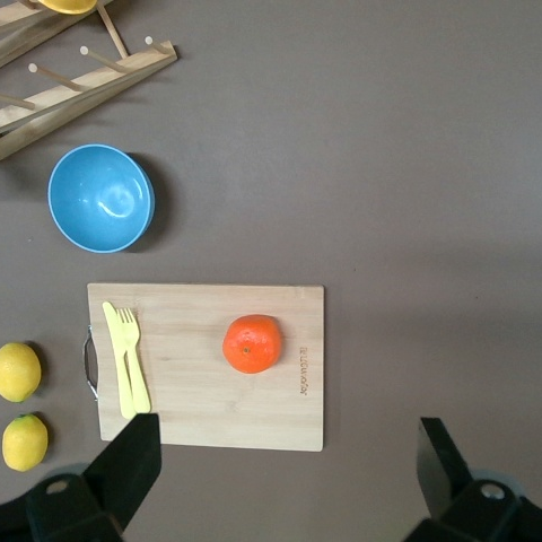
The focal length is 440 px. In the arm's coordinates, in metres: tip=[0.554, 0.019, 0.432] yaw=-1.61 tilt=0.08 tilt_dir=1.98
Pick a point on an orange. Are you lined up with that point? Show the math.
Orange: at (252, 341)
Where the gripper would land: (333, 282)
Gap right in the image ≈ -0.099 m
Gap up in the image ≈ -0.063 m
Image right, in the arm's axes = (cos(yaw), sin(yaw)) = (cos(-1.61), sin(-1.61)) = (-0.039, -0.999)
Image up, in the arm's axes = (-sin(yaw), cos(yaw)) = (0.999, -0.039)
Move = gap right × image right + gap up × image up = -0.099 × (-0.039, -0.999) + (-0.063) × (0.999, -0.039) = (-0.059, 0.101) m
Goal = tip + move = (0.554, 0.019) + (-0.059, 0.101) = (0.495, 0.120) m
Distance to move = √((-0.059)² + 0.101²) = 0.117 m
Lined up (within 0.02 m)? 0.117 ≥ 0.02, so no
